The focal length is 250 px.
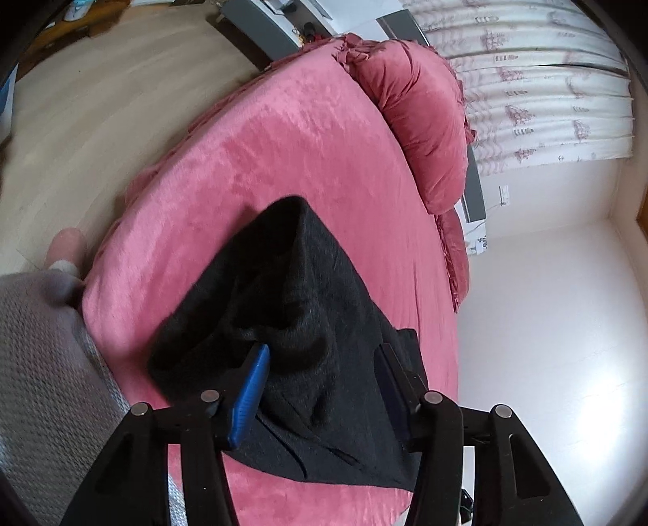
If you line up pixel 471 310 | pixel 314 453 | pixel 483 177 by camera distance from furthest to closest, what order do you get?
pixel 471 310, pixel 483 177, pixel 314 453

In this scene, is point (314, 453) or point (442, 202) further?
point (442, 202)

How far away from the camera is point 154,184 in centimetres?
15.9

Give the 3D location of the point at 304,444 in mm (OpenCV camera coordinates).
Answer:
(-14, 138, 176)

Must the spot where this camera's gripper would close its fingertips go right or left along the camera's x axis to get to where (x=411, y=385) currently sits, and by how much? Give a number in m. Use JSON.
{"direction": "right", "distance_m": 0.032}

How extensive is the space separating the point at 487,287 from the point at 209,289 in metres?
2.67

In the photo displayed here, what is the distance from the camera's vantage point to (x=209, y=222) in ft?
0.59

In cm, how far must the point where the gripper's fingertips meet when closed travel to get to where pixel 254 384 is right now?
5.1

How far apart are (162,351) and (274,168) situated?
210mm

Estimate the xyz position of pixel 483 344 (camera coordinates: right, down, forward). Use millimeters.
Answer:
(1503, 597, 1909)

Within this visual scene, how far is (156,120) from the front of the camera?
52.1 cm

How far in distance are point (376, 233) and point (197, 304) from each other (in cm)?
33.8

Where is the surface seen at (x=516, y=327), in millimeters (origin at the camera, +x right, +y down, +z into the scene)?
(1830, 439, 1781)

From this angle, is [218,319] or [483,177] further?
[483,177]

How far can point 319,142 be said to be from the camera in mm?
329

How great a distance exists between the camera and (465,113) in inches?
47.21

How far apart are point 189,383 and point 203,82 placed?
1.07 metres

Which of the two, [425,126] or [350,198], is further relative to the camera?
[425,126]

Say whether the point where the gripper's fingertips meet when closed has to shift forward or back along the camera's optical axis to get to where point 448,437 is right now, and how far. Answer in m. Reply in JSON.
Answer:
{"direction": "back", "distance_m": 0.078}

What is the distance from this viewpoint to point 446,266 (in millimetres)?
1378

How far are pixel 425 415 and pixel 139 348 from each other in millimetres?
161

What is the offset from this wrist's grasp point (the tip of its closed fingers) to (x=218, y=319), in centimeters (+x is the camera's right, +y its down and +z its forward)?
(-7.4, -0.7, 3.6)

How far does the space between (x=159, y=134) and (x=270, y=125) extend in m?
0.57

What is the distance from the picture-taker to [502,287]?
2041mm

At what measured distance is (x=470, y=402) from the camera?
171.1cm

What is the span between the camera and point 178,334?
14.3 centimetres

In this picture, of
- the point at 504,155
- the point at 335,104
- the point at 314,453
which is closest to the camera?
the point at 314,453
